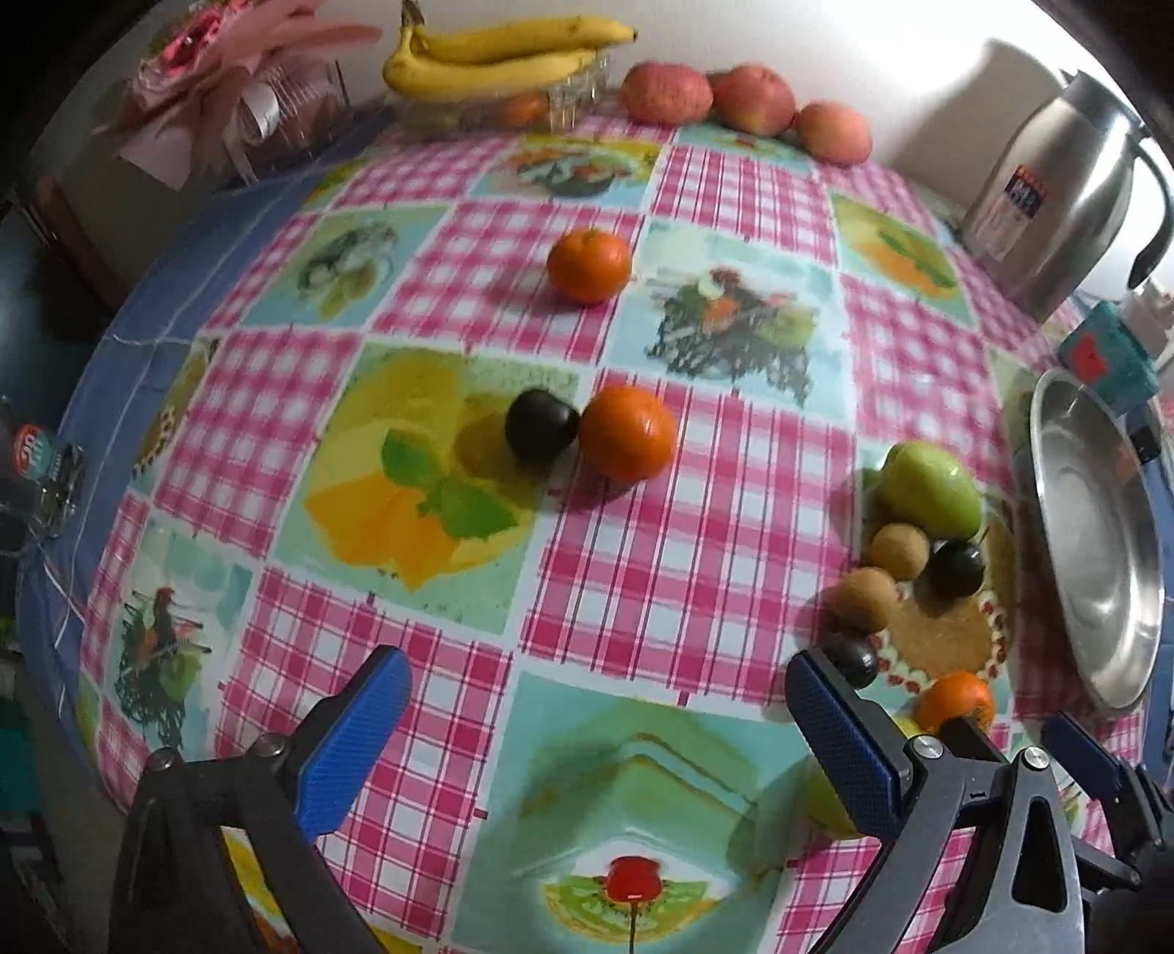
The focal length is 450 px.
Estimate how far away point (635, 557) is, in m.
0.17
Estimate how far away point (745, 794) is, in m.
0.14
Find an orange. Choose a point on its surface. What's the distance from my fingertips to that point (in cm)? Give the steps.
Where the fingertips would meet: pixel (593, 633), depth: about 13.1 cm
Orange: pixel (625, 425), depth: about 15.0 cm
Ahead = object depth - fingertip depth = 15.0 - 13.1 = 1.9 cm
Right of the fingertips: about 1.1 cm
Down from the fingertips: about -6.5 cm
Straight-line distance = sqrt(ahead^2 + right^2 + down^2) = sqrt(1.9^2 + 1.1^2 + (-6.5)^2) = 6.9 cm
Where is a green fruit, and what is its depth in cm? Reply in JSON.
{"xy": [927, 488], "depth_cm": 14.3}
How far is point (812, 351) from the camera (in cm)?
19.8
